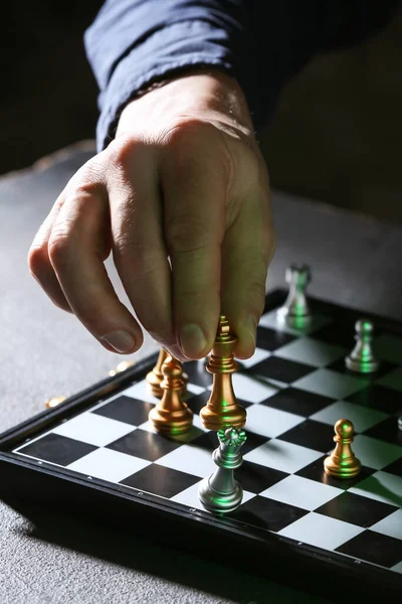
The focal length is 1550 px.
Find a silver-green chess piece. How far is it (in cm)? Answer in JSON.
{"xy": [224, 473], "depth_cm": 64.1}
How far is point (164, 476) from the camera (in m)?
0.67
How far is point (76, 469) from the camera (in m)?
0.67
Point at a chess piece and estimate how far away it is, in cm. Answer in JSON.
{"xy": [222, 384], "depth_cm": 69.0}
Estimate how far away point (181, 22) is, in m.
0.85
